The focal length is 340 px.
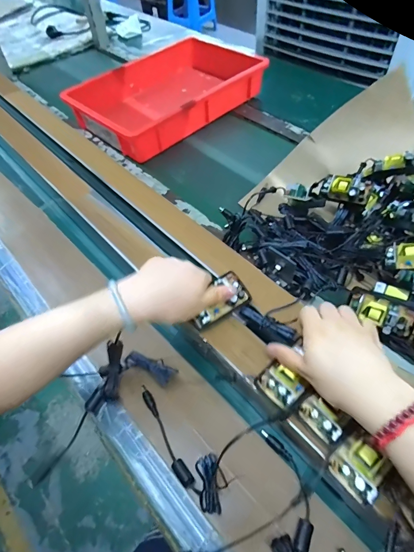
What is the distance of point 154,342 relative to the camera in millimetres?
637

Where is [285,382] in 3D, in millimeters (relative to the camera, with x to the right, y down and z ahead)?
(83, 112, 352)

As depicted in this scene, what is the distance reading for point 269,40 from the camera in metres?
1.15

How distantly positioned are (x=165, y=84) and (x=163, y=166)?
399mm

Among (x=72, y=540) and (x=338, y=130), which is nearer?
(x=338, y=130)

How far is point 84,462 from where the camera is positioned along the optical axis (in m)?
1.03

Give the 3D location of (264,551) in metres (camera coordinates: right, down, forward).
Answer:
(0.057, 0.274, 0.334)

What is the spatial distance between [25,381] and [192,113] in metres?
0.65

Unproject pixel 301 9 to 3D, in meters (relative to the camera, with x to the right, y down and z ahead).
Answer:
(0.292, -0.821, 1.035)

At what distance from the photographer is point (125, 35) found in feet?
4.00

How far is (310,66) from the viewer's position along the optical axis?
107.6 centimetres

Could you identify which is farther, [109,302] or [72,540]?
[72,540]

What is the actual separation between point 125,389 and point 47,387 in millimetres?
878

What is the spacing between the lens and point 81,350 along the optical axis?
13.83 inches

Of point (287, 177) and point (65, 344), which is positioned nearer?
point (65, 344)

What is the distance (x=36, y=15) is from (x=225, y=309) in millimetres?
1495

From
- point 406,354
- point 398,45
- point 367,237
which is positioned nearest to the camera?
point 406,354

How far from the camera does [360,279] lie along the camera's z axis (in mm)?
514

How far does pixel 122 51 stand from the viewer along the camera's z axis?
1.17m

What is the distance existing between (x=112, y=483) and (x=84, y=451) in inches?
5.12

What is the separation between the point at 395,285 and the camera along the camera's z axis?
0.46 meters

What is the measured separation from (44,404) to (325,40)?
1.48 metres

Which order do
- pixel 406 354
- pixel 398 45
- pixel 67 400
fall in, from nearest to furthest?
pixel 406 354 → pixel 398 45 → pixel 67 400
